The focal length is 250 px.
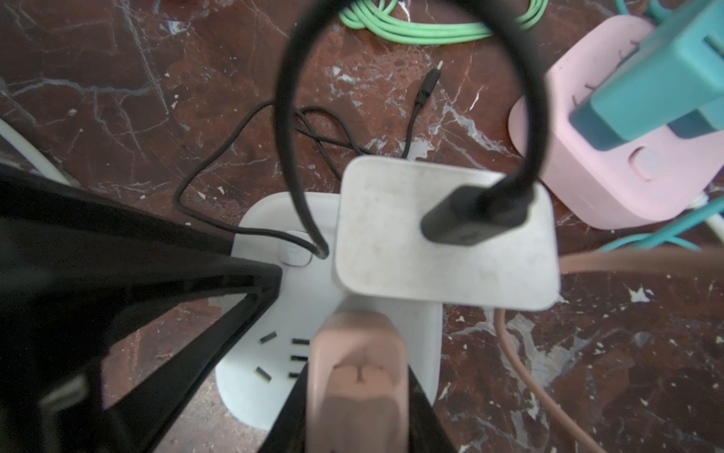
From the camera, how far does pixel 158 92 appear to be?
6.27 inches

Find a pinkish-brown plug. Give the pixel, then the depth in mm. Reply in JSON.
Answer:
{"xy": [356, 353], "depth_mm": 65}

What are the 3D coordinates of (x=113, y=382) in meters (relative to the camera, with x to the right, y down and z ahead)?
(-0.124, 0.075, 0.132)

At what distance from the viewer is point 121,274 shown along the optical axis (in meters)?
0.048

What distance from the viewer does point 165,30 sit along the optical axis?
16.6 centimetres

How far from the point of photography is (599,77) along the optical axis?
0.140 meters

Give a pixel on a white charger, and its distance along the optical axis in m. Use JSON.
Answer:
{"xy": [392, 234], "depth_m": 0.060}

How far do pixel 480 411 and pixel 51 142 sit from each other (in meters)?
0.285

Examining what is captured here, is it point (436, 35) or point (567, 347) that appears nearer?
point (567, 347)

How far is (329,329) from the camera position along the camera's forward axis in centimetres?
6.7

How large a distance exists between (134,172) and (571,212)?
0.874 feet

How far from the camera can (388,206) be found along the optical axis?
0.202 feet

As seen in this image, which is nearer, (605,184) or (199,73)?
(605,184)

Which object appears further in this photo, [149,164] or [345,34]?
[345,34]

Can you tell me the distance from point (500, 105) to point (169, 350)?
0.241 metres

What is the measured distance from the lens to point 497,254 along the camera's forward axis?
62mm

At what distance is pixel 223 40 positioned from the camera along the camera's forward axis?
0.167 m

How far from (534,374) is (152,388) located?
6.99 inches

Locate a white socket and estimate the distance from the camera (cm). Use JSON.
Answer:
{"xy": [274, 313], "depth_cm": 11.2}

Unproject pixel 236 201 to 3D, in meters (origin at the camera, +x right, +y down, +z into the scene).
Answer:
(-0.068, -0.015, 0.150)
